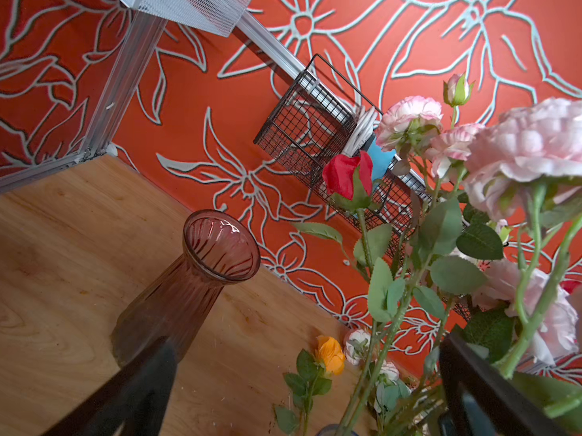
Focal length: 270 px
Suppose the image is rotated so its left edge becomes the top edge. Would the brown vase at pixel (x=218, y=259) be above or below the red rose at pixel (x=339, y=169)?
above
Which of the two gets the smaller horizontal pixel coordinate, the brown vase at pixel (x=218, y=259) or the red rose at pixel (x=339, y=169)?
the brown vase
